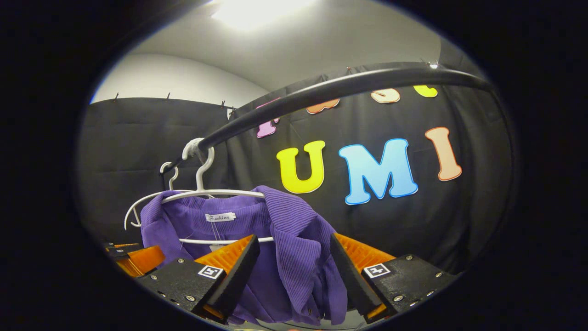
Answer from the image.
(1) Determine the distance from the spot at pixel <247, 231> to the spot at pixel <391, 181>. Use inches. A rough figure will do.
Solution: roughly 25 in
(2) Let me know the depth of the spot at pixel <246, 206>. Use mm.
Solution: 234 mm or so.
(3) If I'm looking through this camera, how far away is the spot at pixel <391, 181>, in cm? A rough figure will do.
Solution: Maybe 58 cm.
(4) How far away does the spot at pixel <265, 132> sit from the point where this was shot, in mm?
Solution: About 1021 mm from the camera.
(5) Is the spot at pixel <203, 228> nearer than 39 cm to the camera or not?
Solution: Yes.
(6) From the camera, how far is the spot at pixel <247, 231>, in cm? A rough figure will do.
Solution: The camera is 22 cm from the spot at pixel <247, 231>.
